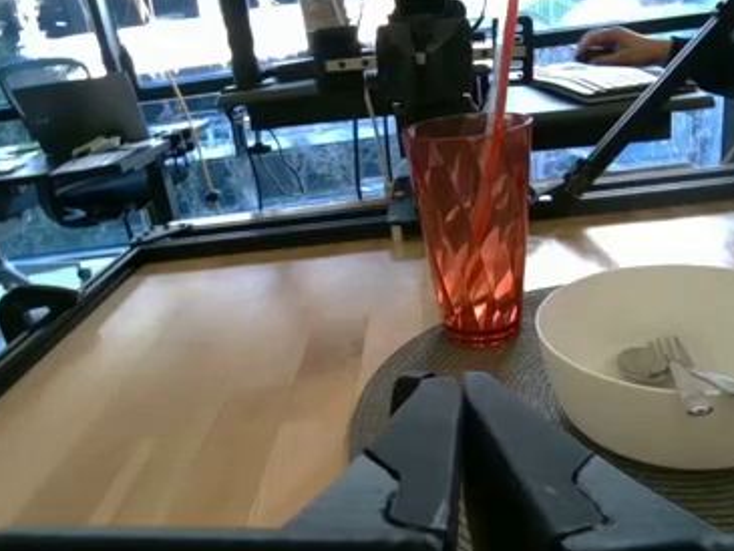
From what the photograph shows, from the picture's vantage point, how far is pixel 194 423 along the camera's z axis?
1.432ft

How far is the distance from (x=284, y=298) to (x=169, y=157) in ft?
5.453

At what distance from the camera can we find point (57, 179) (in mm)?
1876

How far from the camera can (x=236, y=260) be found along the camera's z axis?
2.435ft

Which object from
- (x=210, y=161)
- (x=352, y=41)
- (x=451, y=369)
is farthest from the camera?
(x=210, y=161)

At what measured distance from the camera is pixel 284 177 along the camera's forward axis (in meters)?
2.950

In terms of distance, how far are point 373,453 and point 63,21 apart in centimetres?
355.7

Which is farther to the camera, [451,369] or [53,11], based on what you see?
[53,11]

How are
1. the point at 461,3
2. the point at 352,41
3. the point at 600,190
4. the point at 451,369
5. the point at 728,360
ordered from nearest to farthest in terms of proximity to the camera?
the point at 728,360, the point at 451,369, the point at 461,3, the point at 600,190, the point at 352,41

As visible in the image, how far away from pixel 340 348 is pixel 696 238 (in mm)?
372

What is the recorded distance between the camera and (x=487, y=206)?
43.3 centimetres

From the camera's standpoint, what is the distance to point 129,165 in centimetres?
189.0

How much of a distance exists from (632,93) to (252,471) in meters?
0.814

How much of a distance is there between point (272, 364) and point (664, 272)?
0.286 metres

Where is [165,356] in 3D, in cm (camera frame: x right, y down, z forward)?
(-16.4, 6.7, 54.0)

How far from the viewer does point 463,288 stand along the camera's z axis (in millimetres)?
464

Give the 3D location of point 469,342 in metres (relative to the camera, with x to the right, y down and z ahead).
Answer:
(0.076, 0.050, 0.477)

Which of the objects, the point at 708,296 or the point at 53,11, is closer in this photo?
the point at 708,296

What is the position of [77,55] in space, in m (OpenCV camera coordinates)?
(-1.367, -1.041, 3.158)

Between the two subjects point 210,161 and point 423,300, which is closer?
point 423,300

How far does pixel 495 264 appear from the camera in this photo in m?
0.453

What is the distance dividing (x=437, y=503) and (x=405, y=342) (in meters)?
0.438

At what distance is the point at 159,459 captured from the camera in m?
0.405
